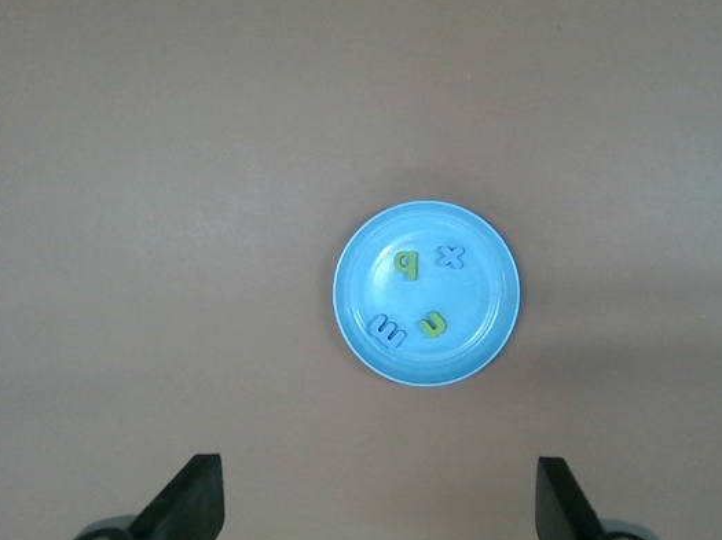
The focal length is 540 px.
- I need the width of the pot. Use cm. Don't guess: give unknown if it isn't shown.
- unknown
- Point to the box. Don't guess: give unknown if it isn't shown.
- unknown
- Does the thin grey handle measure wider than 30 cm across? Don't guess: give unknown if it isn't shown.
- unknown
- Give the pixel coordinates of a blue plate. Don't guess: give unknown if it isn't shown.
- column 428, row 293
